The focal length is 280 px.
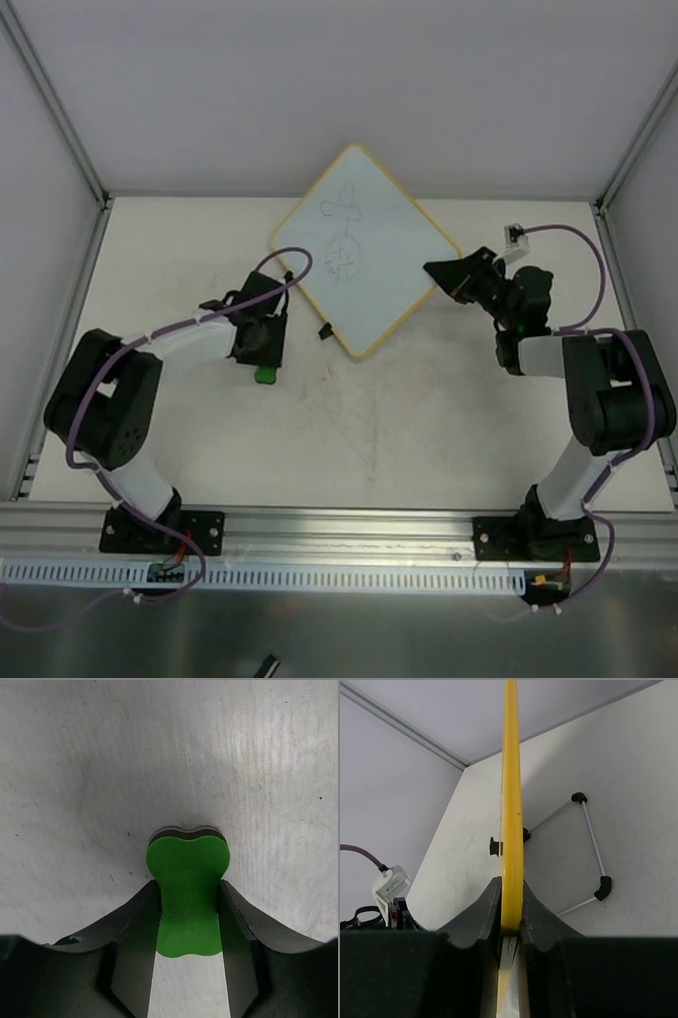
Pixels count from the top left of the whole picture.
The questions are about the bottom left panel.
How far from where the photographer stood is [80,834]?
0.146m

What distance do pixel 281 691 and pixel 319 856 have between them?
0.274ft

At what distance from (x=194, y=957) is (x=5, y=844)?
4.93 inches

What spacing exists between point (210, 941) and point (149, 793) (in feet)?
0.269

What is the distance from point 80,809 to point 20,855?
42 millimetres

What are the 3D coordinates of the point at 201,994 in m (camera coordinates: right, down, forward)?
(0.022, 0.101, 0.192)

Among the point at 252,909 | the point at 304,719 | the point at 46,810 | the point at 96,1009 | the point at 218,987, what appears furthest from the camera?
the point at 218,987

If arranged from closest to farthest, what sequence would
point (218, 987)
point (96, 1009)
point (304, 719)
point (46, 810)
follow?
point (96, 1009)
point (304, 719)
point (46, 810)
point (218, 987)

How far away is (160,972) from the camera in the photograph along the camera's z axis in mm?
185

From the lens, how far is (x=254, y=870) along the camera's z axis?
0.494ft

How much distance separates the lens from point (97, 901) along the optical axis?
16.2cm

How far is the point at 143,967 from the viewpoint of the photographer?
0.100 meters

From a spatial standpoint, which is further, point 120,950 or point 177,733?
point 177,733

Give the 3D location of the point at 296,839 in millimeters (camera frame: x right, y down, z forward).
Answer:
(66, -5, 142)

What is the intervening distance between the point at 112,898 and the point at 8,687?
107 mm

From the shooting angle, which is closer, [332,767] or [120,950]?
[120,950]

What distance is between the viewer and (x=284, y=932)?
0.256ft

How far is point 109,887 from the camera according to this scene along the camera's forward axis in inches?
6.23

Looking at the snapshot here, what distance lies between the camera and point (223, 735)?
12.3cm

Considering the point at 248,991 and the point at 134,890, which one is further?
the point at 134,890

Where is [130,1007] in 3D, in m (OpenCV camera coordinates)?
(-0.011, 0.044, 0.079)

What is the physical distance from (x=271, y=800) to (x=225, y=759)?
0.031 m

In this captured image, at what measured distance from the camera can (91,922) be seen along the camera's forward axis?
16.9cm
